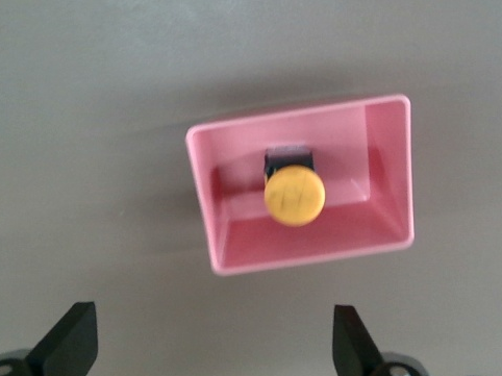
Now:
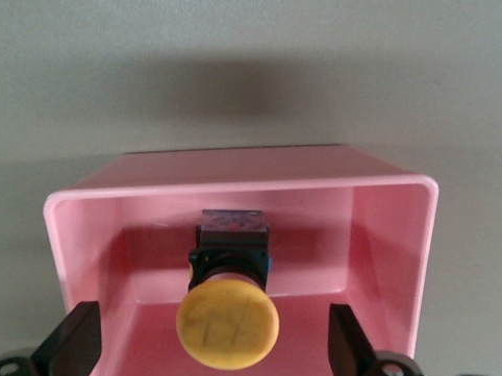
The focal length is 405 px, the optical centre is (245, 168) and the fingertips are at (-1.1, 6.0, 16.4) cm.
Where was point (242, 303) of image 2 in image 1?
[302, 179]
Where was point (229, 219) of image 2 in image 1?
[285, 149]
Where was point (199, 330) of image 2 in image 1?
[278, 199]
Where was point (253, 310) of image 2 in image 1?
[308, 182]
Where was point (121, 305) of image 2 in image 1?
[220, 216]
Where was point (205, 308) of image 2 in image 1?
[281, 184]
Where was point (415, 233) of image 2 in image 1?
[401, 137]
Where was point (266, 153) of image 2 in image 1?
[304, 102]
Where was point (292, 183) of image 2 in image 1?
[323, 108]
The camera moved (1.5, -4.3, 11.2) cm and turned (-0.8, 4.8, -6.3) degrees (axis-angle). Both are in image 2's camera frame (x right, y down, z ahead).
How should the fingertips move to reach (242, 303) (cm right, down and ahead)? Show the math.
Match in image 1: (302, 179)
Lens distortion: small
Without the rotation = (302, 179) rotated by (0.8, -4.8, 6.3) degrees = (267, 178)
Shift in y = 178 − 303 = -125 px
Pixels from centre = 178 − 168 = 10 px
Depth = (focal length × move down − pixels from centre × move ahead) / shift = (405 × (-4.3) − 10 × 11.2) / (-125) = (-1741.5 − 112) / (-125) = -1853.5 / (-125) = 14.8 cm
Right of the camera = (x − centre x) × depth / focal length = (242 − 245) × 14.8 / 405 = -0.1 cm
Down from the camera = (y − centre y) × depth / focal length = (303 − 168) × 14.8 / 405 = 4.9 cm
Offset = (right, down, depth) − fingertips = (-0.1, 4.9, 14.8) − (-1.1, 6.0, 16.4) = (1.0, -1.1, -1.6) cm
Is that point where the fingertips would close? maybe
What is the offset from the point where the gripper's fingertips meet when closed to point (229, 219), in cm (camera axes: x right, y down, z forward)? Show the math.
Match in image 1: (285, 149)
Lens distortion: small
Without the rotation = (285, 149) rotated by (0.8, -4.8, 6.3) degrees = (253, 146)
Shift in y = 146 − 219 = -73 px
Pixels from centre = 146 − 168 = -22 px
Depth = (focal length × move down − pixels from centre × move ahead) / shift = (405 × (-4.3) − (-22) × 11.2) / (-73) = (-1741.5 − (-246.4)) / (-73) = -1495.1 / (-73) = 20.5 cm
Right of the camera = (x − centre x) × depth / focal length = (229 − 245) × 20.5 / 405 = -0.8 cm
Down from the camera = (y − centre y) × depth / focal length = (219 − 168) × 20.5 / 405 = 2.6 cm
Offset = (right, down, depth) − fingertips = (-0.8, 2.6, 20.5) − (-1.1, 6.0, 16.4) = (0.3, -3.4, 4.1) cm
Is that point where the fingertips would close? no
